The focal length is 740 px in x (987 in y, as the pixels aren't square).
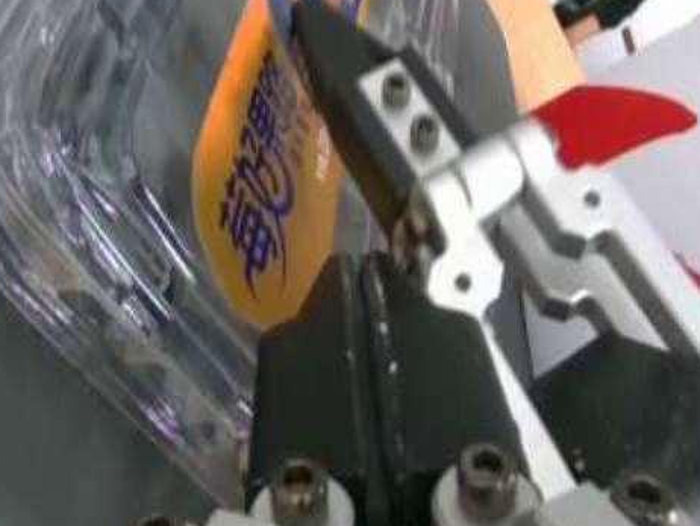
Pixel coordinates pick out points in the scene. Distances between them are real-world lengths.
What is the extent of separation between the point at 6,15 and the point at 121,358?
54 mm

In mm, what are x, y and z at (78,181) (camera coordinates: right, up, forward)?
(-51, 11, 136)

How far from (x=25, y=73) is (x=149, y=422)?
2.18 inches

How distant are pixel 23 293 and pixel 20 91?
0.098 ft

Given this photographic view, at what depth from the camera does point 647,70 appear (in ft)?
1.253

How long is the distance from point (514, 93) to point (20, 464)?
1.450ft

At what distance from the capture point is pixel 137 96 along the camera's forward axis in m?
0.157

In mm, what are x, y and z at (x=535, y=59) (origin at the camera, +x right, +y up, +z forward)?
(149, 124, 617)

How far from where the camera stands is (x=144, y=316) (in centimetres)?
14.0

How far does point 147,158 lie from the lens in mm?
153

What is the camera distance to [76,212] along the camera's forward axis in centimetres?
13.3

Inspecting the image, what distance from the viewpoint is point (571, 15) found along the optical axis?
205.3 centimetres

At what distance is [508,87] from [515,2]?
5.80 inches

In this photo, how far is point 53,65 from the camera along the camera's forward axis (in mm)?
143

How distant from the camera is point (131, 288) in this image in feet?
0.455

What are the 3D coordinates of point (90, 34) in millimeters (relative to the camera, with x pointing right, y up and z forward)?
(-55, 36, 152)

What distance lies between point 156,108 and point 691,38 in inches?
11.94

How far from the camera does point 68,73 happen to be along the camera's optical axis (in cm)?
14.5
